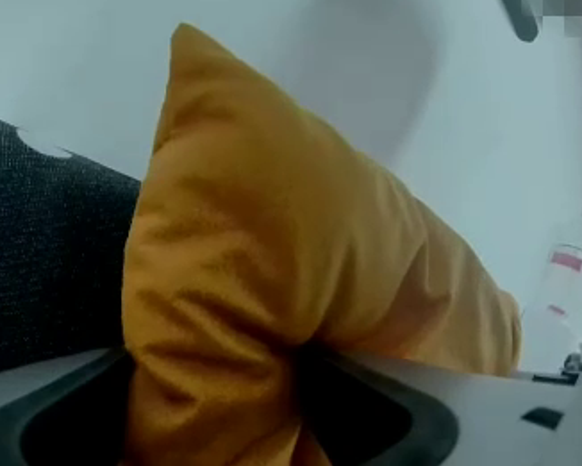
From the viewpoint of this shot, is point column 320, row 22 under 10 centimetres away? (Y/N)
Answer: N
